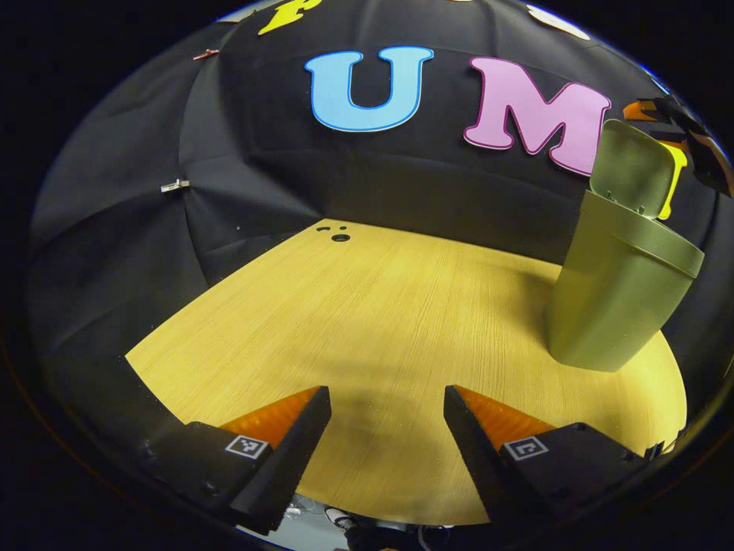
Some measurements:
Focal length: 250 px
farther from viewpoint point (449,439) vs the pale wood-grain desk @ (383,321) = The pale wood-grain desk @ (383,321)
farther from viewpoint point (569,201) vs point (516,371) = Point (569,201)
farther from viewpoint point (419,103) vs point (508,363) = Point (419,103)
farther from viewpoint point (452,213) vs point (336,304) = Point (452,213)
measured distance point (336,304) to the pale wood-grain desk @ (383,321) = 10 cm
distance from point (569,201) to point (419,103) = 44 cm
